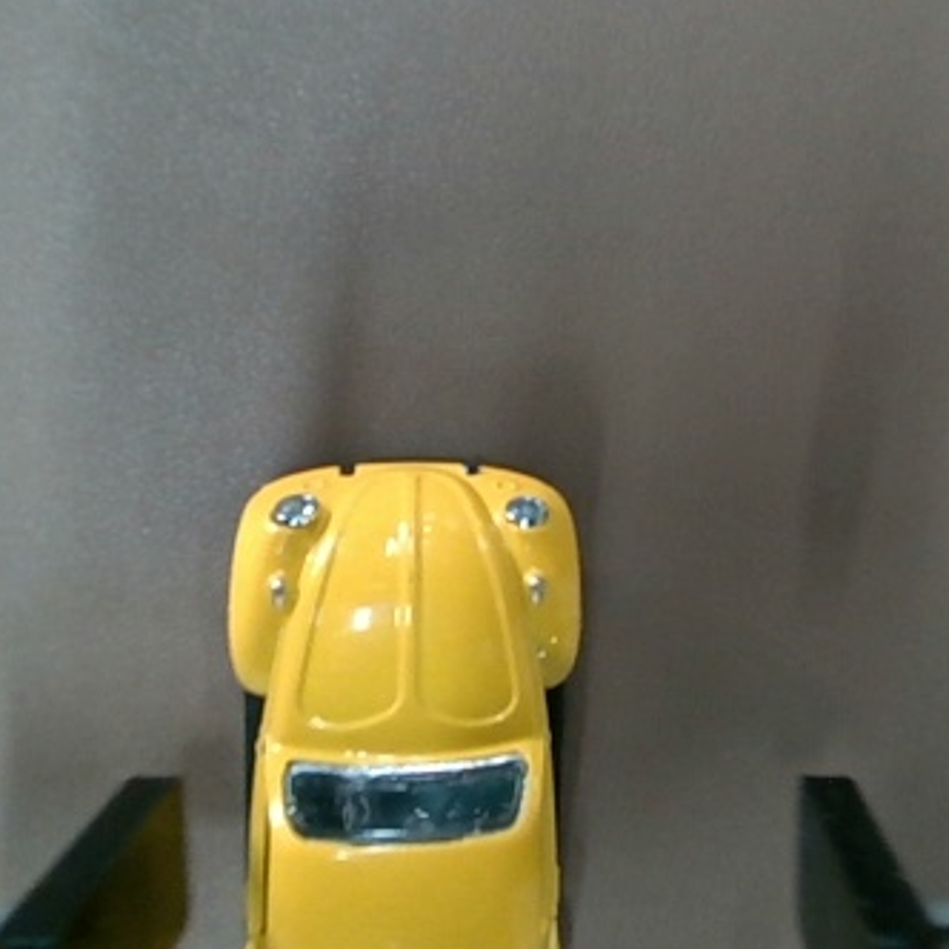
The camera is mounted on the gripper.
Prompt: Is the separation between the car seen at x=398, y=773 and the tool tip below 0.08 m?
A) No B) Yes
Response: B

